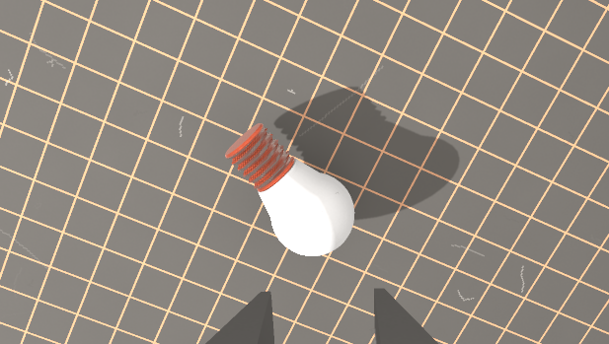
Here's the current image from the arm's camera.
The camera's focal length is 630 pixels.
For this image, is the camera closer to the bulb seen at (294, 194) or not, when compared with the spot at pixel (184, 275)? Write 1 for yes and 0 for no.
1
Estimate depth: the spot at pixel (35, 110). Measure in cm. Reply in plain English.
Seen from the camera, the spot at pixel (35, 110) lies at a depth of 22.3 cm.
From where this photo was taken, how far away is the spot at pixel (11, 28)? Measure in cm. Reply in plain English.
Judging by eye, the spot at pixel (11, 28) is 21.4 cm from the camera.
Could you figure out which of the spot at pixel (439, 303) and the spot at pixel (342, 198) is farther away? Reply in plain English.
Comparing how far the spot at pixel (439, 303) and the spot at pixel (342, 198) are from the camera, the farther is the spot at pixel (439, 303).
What depth would a depth sensor at the camera report for the spot at pixel (500, 35)? Measure in cm. Reply in plain English.
Judging by eye, the spot at pixel (500, 35) is 20.8 cm from the camera.
Estimate the camera's range to the spot at pixel (534, 221). Measure in cm. Reply in plain English.
The image puts the spot at pixel (534, 221) at a depth of 23.1 cm.
